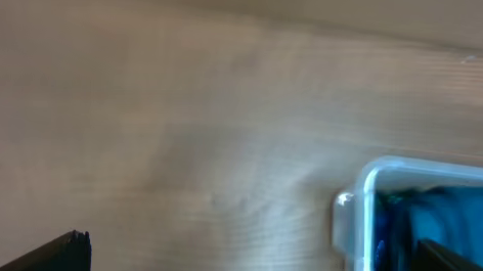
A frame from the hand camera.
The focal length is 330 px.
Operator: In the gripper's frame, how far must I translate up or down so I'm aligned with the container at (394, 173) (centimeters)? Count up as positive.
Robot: -9.0
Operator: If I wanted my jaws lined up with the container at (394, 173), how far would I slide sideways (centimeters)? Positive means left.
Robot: -13.0
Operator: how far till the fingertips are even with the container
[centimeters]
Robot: 18.2
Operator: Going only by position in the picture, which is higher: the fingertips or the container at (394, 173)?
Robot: the container at (394, 173)
